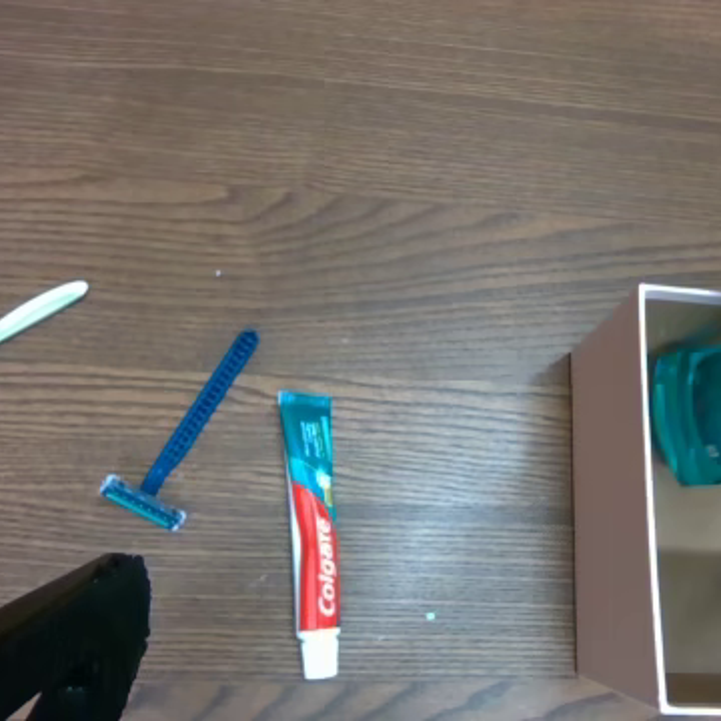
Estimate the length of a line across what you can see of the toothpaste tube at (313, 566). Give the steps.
Physical size ≈ 14.4 cm
Opposite edges: (304, 394), (319, 678)
Apparent size = sqrt((319 - 304)^2 + (678 - 394)^2) = 284 px
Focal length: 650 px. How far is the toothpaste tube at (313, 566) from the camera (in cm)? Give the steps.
Distance = focal length * physical size / apparent size = 650 * 14.4 / 284 = 33.0 cm
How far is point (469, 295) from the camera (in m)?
0.407
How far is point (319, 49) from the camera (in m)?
0.448
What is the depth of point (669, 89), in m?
0.486
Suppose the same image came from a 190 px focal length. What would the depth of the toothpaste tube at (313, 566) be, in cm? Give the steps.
Distance = focal length * physical size / apparent size = 190 * 14.4 / 284 = 9.6 cm
